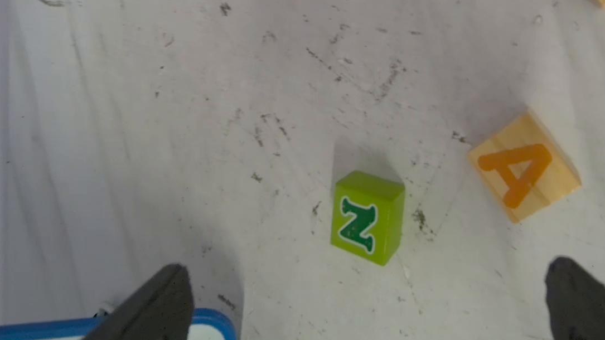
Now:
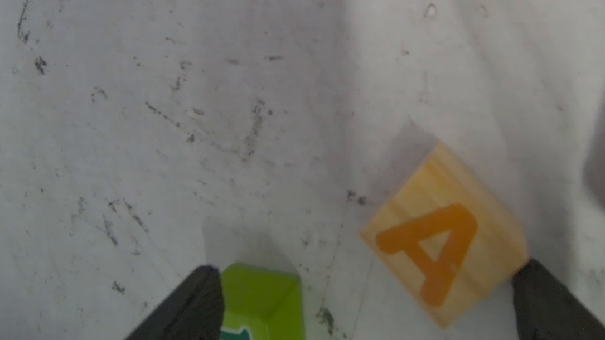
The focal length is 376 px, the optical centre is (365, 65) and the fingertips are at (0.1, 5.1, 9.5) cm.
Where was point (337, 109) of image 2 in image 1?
[456, 74]
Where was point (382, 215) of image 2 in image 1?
[485, 145]
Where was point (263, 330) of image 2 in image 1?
[386, 208]
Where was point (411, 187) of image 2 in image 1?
[508, 130]
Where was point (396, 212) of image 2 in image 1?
[496, 144]
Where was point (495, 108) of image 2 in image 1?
[572, 92]
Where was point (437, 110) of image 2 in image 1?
[531, 86]
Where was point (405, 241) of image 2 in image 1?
[498, 163]
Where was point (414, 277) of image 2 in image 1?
[501, 188]
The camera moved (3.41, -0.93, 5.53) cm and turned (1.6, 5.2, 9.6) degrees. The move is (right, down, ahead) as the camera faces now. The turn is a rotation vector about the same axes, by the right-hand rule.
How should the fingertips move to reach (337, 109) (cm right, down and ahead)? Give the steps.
Match in image 1: (456, 74)
Lens distortion: small
With the camera's turn undone = (456, 74) rotated by (-1.6, -5.2, -9.6) degrees = (422, 72)
Shift in x = 422 - 337 = 85 px
Pixels from centre = 422 - 365 = 57 px
Depth = (focal length · move right - pixels from centre · move ahead) / shift = (376 · 3.41 - 57 · 5.53) / 85 = (1282.16 - 315.21) / 85 = 966.95 / 85 = 11.4 cm
Right of the camera = (x - centre x) · depth / focal length = (337 - 365) · 11.4 / 376 = -0.8 cm
Down from the camera = (y - centre y) · depth / focal length = (109 - 65) · 11.4 / 376 = 1.3 cm
Offset = (right, down, depth) - fingertips = (-0.8, 1.3, 11.4) - (0.1, 5.1, 9.5) = (-0.9, -3.8, 1.9) cm
Between the fingers? no
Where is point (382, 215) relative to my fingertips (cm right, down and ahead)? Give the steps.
Match in image 1: (485, 145)
Lens distortion: small
With the camera's turn undone = (485, 145) rotated by (-1.6, -5.2, -9.6) degrees = (461, 136)
Shift in x = 461 - 382 = 79 px
Pixels from centre = 461 - 365 = 96 px
Depth = (focal length · move right - pixels from centre · move ahead) / shift = (376 · 3.41 - 96 · 5.53) / 79 = (1282.16 - 530.88) / 79 = 751.28 / 79 = 9.5 cm
Right of the camera ≈ 0.4 cm
Down from the camera ≈ 3.5 cm
Offset = (right, down, depth) - fingertips = (0.4, 3.5, 9.5) - (0.1, 5.1, 9.5) = (0.3, -1.6, 0.0) cm
Between the fingers? maybe
